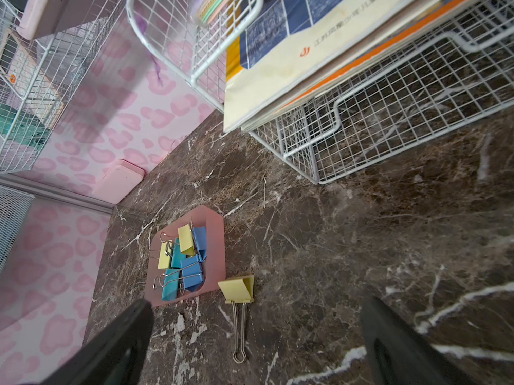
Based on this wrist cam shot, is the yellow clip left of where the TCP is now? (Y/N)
Y
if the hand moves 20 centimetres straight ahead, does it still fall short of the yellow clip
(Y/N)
N
